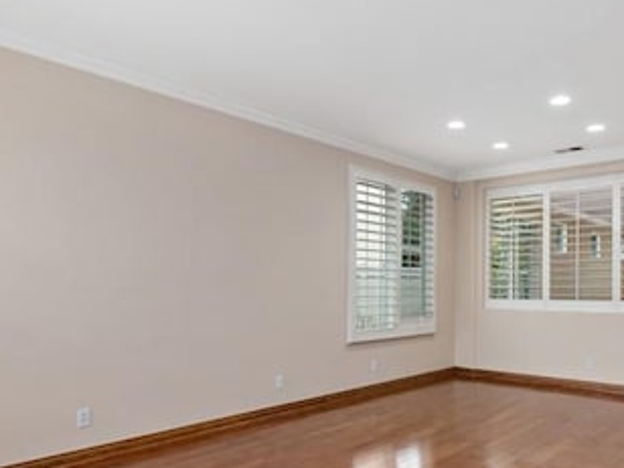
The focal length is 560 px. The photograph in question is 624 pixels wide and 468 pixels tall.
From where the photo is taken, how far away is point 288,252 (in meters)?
5.29

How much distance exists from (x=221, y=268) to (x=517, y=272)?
12.2ft

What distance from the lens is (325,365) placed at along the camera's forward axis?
5.50m

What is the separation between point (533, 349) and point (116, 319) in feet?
15.1

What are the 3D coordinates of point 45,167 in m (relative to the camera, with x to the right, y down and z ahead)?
(-1.64, -0.40, 3.92)

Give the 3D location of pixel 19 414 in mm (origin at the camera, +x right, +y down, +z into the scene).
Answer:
(-1749, 1121, 3682)

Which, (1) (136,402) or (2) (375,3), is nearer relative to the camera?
(2) (375,3)

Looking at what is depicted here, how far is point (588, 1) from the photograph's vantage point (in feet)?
9.30

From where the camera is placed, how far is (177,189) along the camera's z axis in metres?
4.55

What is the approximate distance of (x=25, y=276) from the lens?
3.78 meters

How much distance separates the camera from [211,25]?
3505mm

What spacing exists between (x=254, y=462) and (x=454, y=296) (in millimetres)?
4124

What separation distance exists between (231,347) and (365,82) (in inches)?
94.3

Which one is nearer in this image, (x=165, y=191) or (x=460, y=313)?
(x=165, y=191)

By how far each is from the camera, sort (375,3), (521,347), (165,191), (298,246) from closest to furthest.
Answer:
(375,3) → (165,191) → (298,246) → (521,347)

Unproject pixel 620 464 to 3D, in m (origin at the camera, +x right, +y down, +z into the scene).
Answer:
(2.05, 1.54, 3.34)

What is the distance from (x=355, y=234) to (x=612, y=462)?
3.29 m

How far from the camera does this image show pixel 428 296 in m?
6.74

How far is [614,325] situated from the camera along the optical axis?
5.63 metres

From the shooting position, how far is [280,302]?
17.0 feet

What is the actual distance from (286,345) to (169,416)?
1.24 m

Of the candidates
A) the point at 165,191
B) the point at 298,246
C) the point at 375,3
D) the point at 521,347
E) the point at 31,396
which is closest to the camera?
the point at 375,3
